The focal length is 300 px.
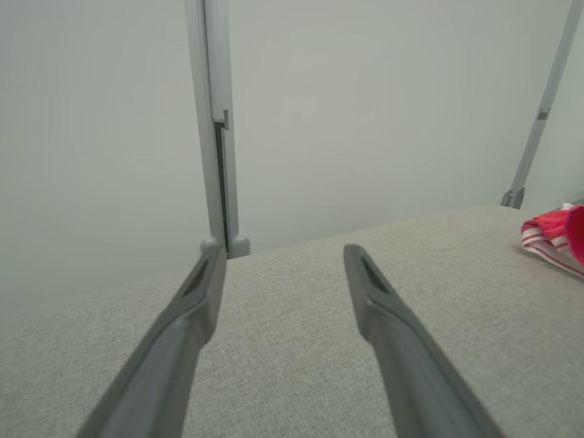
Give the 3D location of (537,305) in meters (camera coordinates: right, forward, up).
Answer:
(0.232, 0.272, -0.081)

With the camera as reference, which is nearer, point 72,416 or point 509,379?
point 72,416

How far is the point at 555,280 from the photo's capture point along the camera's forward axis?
1.025 feet

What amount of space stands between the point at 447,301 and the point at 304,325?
0.139 meters

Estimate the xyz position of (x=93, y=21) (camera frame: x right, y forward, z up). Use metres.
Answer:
(-0.294, 0.438, 0.293)

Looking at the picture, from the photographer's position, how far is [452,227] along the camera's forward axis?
449 mm

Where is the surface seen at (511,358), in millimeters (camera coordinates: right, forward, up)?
(166, 215, -105)

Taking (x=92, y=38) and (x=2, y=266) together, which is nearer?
(x=92, y=38)

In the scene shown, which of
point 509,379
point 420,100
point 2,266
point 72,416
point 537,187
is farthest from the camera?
point 537,187

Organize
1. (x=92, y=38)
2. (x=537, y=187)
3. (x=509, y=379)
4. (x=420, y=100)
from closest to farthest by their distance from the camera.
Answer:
1. (x=509, y=379)
2. (x=92, y=38)
3. (x=420, y=100)
4. (x=537, y=187)

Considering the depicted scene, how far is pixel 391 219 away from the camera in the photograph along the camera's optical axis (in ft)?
2.827

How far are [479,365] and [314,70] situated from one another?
56.7 centimetres

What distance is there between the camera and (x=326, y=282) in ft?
1.007

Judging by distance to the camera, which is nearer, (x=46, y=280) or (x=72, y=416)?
(x=72, y=416)

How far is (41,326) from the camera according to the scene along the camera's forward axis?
254mm

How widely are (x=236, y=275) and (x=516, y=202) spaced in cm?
114.7

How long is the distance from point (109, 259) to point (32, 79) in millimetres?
325

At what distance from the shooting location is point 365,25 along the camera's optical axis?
606mm

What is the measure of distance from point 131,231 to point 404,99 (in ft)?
2.202

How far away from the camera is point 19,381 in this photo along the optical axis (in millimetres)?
197

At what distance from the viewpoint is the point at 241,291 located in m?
0.297

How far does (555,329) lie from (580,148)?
4.243ft

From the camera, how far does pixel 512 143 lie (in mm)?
953
